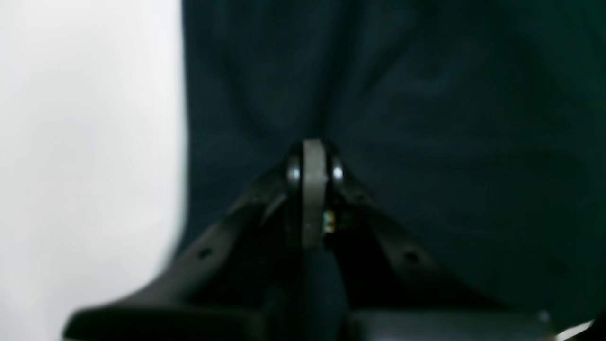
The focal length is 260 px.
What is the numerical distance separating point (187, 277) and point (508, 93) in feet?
0.714

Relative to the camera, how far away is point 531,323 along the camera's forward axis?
0.039 m

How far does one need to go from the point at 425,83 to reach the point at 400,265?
0.484 feet

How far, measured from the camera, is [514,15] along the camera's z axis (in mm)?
183

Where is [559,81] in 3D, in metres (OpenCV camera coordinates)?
(0.183, -0.066, 0.183)

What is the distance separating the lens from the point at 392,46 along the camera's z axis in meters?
0.168

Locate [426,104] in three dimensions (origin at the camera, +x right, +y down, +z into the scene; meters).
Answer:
(0.078, -0.045, 0.168)

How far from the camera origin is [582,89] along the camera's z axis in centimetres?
18.6

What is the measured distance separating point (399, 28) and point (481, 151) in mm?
98

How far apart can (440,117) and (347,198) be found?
0.119m

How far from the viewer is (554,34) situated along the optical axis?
186 mm

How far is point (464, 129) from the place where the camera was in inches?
6.67

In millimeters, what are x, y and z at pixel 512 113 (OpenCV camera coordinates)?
(140, -41, 175)

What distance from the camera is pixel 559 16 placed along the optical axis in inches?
7.36

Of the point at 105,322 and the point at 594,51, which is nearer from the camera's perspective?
the point at 105,322

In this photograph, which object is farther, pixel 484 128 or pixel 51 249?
pixel 484 128

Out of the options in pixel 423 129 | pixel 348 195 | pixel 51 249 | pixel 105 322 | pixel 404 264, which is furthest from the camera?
pixel 423 129

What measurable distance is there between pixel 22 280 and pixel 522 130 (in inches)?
11.79

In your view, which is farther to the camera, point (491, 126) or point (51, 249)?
point (491, 126)

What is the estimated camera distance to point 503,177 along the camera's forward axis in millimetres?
174

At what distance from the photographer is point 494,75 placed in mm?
175

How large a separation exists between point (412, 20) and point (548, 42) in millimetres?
107

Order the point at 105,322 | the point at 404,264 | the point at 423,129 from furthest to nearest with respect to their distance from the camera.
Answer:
the point at 423,129 > the point at 404,264 > the point at 105,322
